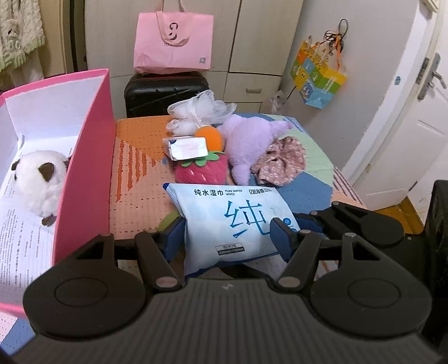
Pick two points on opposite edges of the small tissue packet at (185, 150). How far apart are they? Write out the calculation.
Physical span: about 2.8 cm
Endpoints: (184, 136), (187, 160)
Span in the image = sqrt((187 - 184)^2 + (160 - 136)^2) = 24 px
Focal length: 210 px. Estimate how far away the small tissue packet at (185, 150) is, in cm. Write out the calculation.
Distance from the camera = focal length * physical span / span in the image = 210 * 2.8 / 24 = 24.5 cm
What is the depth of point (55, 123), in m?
0.245
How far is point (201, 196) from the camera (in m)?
0.166
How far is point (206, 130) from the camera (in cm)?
28.5
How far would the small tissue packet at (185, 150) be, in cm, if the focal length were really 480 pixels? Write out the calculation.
Distance from the camera = focal length * physical span / span in the image = 480 * 2.8 / 24 = 56.0 cm
